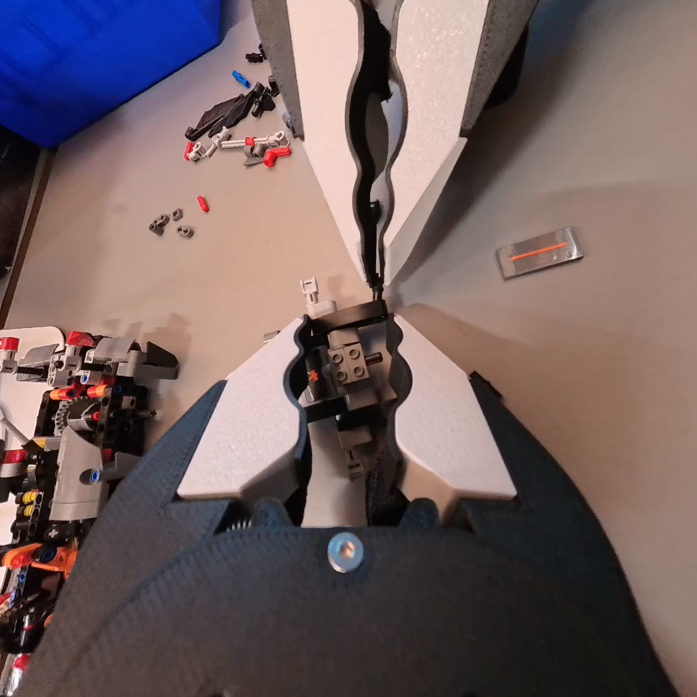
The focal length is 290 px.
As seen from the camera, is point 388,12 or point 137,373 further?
point 137,373

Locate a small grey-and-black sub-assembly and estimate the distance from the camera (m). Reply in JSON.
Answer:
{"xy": [345, 371], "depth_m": 0.132}

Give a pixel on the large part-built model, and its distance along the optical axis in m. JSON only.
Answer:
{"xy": [75, 415], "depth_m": 0.201}

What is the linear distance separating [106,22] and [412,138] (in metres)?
0.334

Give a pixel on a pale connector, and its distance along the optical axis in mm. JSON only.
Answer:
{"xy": [315, 298], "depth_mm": 152}

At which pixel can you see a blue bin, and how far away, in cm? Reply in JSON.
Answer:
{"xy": [94, 56], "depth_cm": 26.9}

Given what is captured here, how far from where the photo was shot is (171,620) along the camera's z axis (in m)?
0.042

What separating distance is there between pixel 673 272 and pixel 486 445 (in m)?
0.122

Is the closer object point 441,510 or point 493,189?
point 441,510

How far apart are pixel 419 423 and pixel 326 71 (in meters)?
0.119

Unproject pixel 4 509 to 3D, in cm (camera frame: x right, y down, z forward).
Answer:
(-27.6, 12.9, 23.5)

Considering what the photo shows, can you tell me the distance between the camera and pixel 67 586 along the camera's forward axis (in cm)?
4.8

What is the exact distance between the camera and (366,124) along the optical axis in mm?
124

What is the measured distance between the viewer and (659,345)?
11.6cm

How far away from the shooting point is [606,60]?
0.146 m

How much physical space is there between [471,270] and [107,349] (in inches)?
8.81

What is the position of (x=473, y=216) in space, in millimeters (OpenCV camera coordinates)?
(66, -69, 154)

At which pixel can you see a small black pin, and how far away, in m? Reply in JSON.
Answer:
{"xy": [377, 288], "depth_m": 0.145}

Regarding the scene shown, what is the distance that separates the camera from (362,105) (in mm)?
109

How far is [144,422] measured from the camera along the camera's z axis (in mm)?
205

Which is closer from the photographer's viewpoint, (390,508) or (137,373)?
(390,508)

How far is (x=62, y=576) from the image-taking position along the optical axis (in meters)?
0.177
